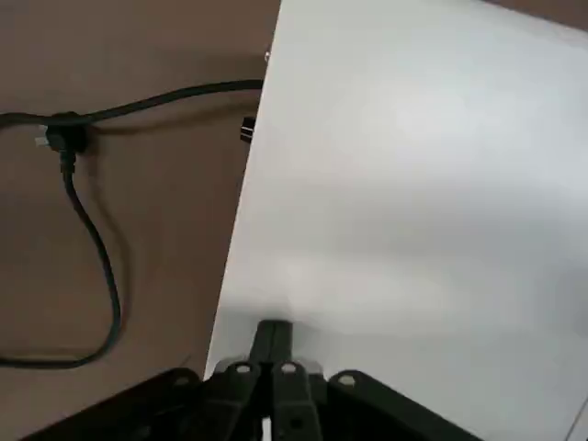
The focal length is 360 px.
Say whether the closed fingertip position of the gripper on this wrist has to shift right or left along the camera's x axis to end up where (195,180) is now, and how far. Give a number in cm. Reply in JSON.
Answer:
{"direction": "left", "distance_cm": 8.9}

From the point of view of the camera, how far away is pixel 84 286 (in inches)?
14.56

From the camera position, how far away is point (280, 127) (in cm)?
13.4

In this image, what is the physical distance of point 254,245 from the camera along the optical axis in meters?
0.145

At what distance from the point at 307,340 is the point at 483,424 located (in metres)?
0.101

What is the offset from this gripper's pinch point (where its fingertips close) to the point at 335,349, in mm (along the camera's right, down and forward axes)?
(26, 4, 2)

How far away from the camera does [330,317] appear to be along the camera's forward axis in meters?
0.154

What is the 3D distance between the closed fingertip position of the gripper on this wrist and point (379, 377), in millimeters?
51

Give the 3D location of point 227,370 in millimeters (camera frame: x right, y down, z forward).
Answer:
(-21, 44, 107)

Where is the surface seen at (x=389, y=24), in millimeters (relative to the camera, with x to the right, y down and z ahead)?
(34, -73, 129)

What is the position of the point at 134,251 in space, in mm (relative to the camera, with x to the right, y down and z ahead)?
(-164, 26, 362)

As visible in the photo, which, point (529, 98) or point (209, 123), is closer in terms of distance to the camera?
point (529, 98)

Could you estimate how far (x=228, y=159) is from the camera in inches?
13.48

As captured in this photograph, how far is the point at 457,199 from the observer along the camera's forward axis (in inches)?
5.72

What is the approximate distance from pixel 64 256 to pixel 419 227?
0.360m

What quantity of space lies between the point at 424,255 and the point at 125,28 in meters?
0.321

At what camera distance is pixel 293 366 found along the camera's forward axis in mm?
109

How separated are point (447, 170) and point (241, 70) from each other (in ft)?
0.798

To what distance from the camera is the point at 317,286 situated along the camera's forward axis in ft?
0.494

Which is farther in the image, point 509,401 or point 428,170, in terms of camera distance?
point 509,401

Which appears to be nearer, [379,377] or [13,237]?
[379,377]

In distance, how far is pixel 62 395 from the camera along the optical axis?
40.1 centimetres

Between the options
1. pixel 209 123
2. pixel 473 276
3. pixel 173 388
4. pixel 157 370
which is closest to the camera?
pixel 173 388

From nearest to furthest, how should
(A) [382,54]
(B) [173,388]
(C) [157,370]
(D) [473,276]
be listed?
(B) [173,388], (A) [382,54], (D) [473,276], (C) [157,370]

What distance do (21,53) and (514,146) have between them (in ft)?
1.286

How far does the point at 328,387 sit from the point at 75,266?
0.351 metres

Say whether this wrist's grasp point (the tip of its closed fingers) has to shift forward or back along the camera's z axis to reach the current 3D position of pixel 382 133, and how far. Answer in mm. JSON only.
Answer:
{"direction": "back", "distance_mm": 19}
